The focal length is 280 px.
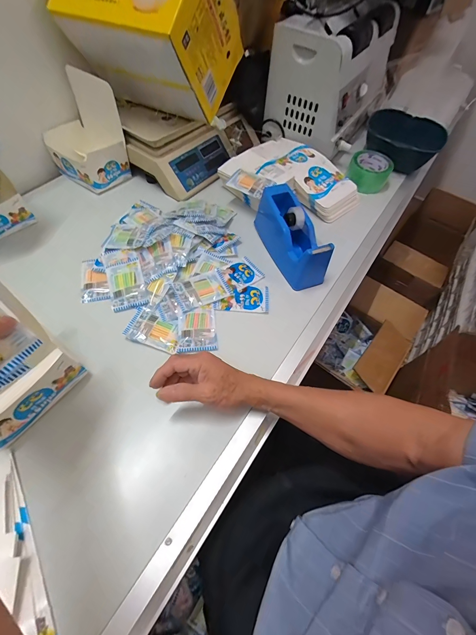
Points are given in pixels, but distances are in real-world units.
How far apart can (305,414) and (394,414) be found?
0.346 ft

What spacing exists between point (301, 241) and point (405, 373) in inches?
28.78

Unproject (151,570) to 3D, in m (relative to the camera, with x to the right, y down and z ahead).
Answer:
(-0.108, 0.317, 0.357)

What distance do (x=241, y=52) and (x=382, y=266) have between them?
927 mm

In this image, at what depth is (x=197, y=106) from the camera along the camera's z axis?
60.3 cm

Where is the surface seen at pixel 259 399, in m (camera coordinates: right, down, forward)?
(0.029, 0.111, 0.387)

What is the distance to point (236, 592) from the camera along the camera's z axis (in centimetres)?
38.2

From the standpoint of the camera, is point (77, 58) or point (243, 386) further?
point (77, 58)

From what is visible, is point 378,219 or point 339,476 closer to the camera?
point 339,476

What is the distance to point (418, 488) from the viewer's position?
0.274m

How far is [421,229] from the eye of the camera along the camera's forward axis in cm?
142.3

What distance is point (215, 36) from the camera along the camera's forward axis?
0.545 m

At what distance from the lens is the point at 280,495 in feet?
1.475

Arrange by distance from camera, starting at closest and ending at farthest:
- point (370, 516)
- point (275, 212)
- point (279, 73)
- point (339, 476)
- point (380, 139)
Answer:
point (370, 516)
point (339, 476)
point (275, 212)
point (279, 73)
point (380, 139)

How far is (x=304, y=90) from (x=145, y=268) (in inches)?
22.77

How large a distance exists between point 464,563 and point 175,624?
0.595 meters

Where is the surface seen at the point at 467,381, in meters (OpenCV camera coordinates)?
(0.835, 0.232, 1.035)

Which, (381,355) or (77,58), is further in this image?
(381,355)

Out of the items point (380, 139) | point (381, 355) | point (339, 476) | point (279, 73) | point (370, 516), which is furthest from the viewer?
point (381, 355)

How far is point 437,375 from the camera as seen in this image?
87.1cm

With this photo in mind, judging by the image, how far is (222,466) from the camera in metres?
0.437

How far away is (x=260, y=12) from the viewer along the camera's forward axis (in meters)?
0.611

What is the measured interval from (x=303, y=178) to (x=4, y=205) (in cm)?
63.0
